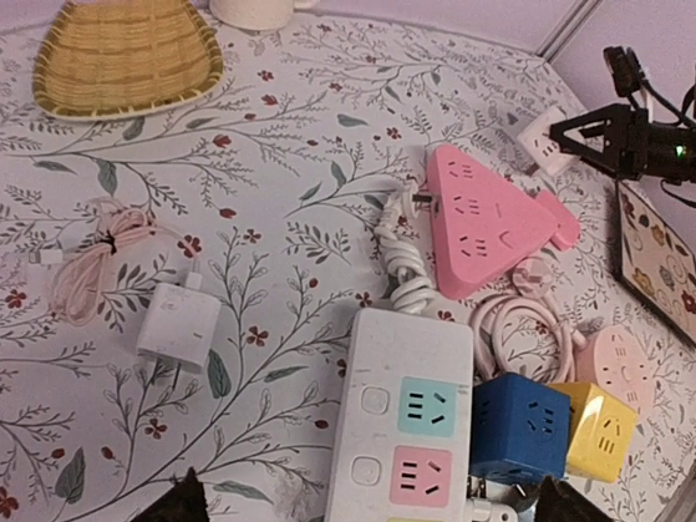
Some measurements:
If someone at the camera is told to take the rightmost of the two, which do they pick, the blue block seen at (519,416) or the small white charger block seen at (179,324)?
the blue block
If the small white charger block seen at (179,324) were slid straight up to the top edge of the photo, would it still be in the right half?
no
